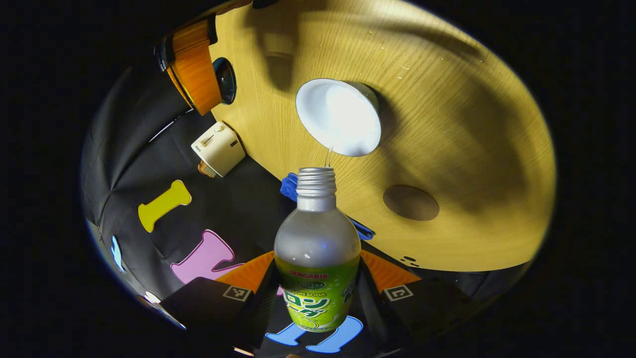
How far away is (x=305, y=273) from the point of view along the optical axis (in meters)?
0.085

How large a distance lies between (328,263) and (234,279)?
65mm

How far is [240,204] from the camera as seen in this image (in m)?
0.585

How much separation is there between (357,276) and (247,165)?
67.3cm

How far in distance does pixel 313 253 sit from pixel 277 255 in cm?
3.1

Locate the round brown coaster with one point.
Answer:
(411, 203)

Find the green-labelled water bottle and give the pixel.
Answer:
(318, 278)

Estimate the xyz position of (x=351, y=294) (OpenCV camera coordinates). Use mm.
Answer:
(28, 109, 99)

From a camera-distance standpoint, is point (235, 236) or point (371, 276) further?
point (235, 236)

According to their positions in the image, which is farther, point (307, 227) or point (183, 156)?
point (183, 156)

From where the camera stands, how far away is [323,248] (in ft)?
0.284

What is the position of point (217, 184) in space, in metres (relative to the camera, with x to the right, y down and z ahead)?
(-0.438, 0.017, 0.593)

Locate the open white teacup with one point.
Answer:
(338, 116)

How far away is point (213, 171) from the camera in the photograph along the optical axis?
587 mm

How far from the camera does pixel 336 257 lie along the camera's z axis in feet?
0.284

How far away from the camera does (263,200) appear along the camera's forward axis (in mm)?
606

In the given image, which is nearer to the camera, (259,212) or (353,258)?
(353,258)

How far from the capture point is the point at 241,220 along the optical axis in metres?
0.554

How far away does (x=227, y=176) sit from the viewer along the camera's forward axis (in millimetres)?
615

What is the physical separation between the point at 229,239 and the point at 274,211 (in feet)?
0.734
